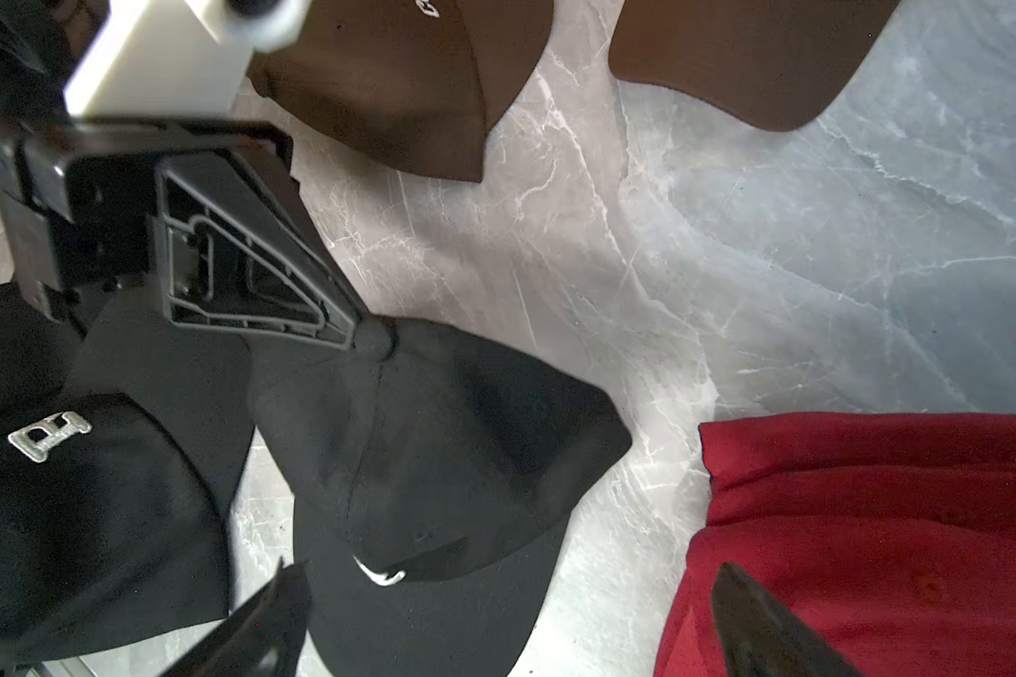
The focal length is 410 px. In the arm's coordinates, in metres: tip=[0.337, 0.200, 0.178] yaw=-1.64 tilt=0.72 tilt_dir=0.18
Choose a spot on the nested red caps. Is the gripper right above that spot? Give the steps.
Nested red caps: pixel (884, 535)
Spot straight below the gripper: (562, 515)
Offset right in the image: about 0.113 m
Offset up in the image: about 0.005 m, ignoring height (the point only appears below the landing spot because of the viewpoint)
Image right, in the arm's axes = (cos(yaw), sin(yaw)) = (cos(-1.64), sin(-1.64)) = (-0.069, -0.998)
Image up, in the arm's axes = (-sin(yaw), cos(yaw)) = (0.998, -0.069)
Move = offset right * image right + offset up * image up = 0.113 * (-0.069, -0.998) + 0.005 * (0.998, -0.069) = (-0.003, -0.113) m
Target = tip + move = (0.337, 0.200) + (-0.003, -0.113) = (0.334, 0.087) m
Length of the move = sqrt((-0.003)^2 + (-0.113)^2) = 0.113 m
Lined up (within 0.02 m)? 0.113 >= 0.02, so no
